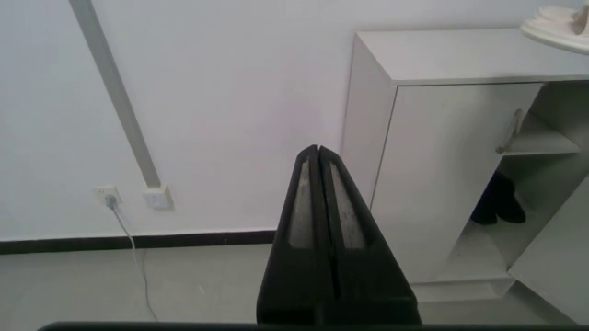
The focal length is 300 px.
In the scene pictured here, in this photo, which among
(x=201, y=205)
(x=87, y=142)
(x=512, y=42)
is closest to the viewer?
(x=512, y=42)

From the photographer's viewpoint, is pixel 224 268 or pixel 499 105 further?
pixel 224 268

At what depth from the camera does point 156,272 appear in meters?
1.050

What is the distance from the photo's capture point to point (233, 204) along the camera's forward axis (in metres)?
0.994

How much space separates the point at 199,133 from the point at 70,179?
43.6 centimetres

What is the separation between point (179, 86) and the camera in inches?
28.34

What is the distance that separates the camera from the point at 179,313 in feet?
3.134

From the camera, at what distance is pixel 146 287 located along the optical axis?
1017 mm

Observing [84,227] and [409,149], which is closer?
[409,149]

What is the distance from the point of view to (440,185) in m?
0.604

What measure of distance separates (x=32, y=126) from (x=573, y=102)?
1.311 m

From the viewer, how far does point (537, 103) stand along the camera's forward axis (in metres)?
0.776

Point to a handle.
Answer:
[513,127]

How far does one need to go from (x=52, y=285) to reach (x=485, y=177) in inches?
52.46

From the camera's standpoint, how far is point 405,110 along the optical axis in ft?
1.564

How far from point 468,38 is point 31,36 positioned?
903 millimetres

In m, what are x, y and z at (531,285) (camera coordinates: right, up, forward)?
(0.673, -0.325, 0.837)

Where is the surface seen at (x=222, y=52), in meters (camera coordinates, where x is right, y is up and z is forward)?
(-0.157, 0.263, 0.675)

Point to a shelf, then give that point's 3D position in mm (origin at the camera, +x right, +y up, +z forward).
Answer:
(544, 142), at (569, 61, 672)
